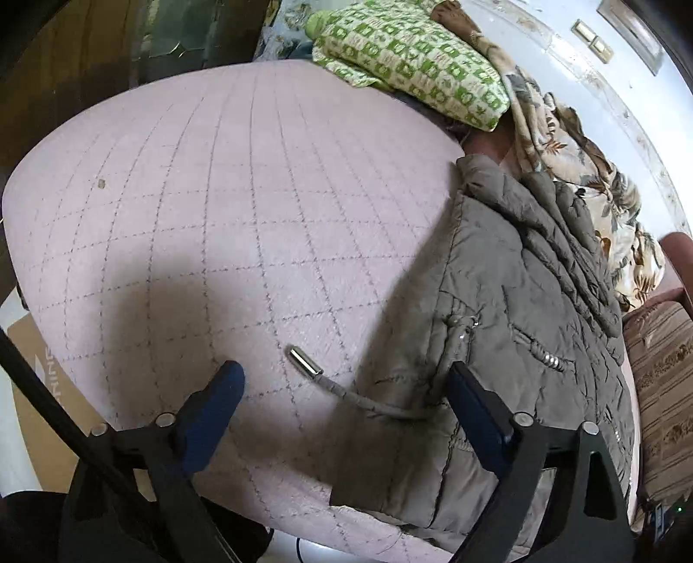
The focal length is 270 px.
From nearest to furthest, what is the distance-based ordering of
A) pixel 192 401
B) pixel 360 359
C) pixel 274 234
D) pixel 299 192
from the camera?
pixel 192 401 < pixel 360 359 < pixel 274 234 < pixel 299 192

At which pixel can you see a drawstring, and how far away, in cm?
(368, 401), 11.6 cm

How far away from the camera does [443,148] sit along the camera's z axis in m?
0.46

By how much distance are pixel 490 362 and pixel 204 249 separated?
178mm

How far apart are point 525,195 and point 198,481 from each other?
43.7 centimetres

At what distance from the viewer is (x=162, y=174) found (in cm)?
15.3

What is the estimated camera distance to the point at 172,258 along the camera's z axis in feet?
0.42

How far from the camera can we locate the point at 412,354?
0.13 meters

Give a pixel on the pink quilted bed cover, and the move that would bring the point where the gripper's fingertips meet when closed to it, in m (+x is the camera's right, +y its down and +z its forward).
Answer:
(225, 208), offset (-0.079, -0.089, 0.029)

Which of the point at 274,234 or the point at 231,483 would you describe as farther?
the point at 274,234

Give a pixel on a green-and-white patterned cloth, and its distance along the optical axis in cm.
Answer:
(412, 65), 41.8 cm

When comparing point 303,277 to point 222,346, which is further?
point 303,277

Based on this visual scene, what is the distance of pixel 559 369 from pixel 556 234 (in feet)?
0.65

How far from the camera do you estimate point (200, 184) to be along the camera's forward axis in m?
0.16

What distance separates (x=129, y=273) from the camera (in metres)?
0.11

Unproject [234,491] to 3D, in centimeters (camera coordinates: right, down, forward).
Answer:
(-4.8, 8.7, 8.3)

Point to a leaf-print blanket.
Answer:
(563,143)

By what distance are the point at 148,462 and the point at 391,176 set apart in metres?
0.31

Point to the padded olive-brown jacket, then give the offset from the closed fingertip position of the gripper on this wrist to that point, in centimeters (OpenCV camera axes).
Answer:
(520,303), offset (14.8, -2.3, 6.0)

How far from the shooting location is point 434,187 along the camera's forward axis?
1.030 feet

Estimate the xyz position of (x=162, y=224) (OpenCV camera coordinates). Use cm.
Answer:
(-11.4, -4.1, 13.4)

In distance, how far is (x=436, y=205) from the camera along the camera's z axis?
0.28 m
